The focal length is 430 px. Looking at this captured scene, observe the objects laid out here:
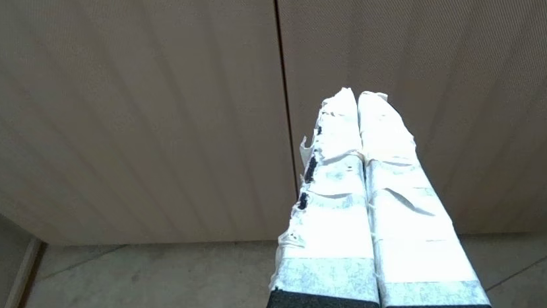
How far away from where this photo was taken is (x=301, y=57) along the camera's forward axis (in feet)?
1.14

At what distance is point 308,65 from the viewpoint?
1.163ft

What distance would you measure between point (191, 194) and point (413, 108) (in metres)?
0.31

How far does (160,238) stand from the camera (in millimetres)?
718

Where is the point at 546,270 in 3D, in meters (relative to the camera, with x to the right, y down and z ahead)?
(0.461, 0.198, 0.685)

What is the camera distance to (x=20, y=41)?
0.35 metres

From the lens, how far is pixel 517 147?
45.3cm

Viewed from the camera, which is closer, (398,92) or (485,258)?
(398,92)

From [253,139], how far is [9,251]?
51.3 cm

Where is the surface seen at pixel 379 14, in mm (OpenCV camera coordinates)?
(79, -102, 305)

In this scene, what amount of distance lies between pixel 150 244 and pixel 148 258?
0.03 meters

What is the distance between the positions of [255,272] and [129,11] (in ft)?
1.73

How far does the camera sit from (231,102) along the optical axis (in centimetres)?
40.2

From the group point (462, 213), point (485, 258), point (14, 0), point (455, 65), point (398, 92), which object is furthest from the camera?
point (485, 258)

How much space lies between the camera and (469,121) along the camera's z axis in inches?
16.35

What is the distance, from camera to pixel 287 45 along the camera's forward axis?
0.34 m

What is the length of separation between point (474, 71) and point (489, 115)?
0.08 m

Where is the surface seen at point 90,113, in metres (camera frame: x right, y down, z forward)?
(-0.172, -0.039, 0.429)

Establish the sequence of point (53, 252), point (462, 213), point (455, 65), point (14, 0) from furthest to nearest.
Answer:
point (53, 252)
point (462, 213)
point (455, 65)
point (14, 0)

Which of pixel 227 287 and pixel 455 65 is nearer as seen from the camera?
pixel 455 65

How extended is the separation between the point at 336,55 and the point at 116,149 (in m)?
0.27

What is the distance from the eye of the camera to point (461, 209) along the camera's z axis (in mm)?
600

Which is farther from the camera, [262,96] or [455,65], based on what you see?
[262,96]
